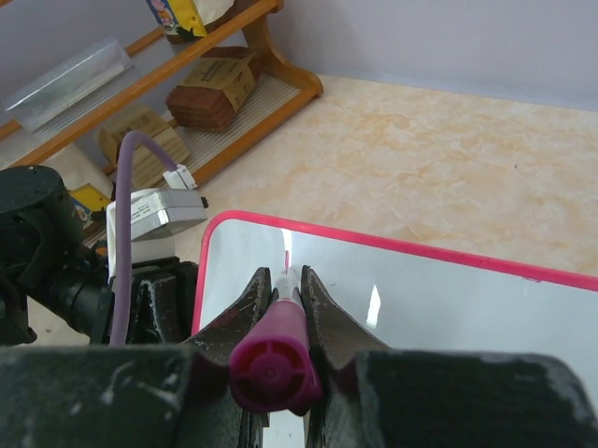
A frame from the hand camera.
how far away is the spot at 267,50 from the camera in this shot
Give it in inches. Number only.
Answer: 25
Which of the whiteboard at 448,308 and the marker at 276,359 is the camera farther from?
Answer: whiteboard
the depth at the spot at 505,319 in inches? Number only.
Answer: 6
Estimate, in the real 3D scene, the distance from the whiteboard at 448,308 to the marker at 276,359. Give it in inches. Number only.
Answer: 5
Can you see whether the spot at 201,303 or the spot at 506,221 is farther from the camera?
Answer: spot at 506,221
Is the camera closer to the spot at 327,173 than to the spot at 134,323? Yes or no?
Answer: no
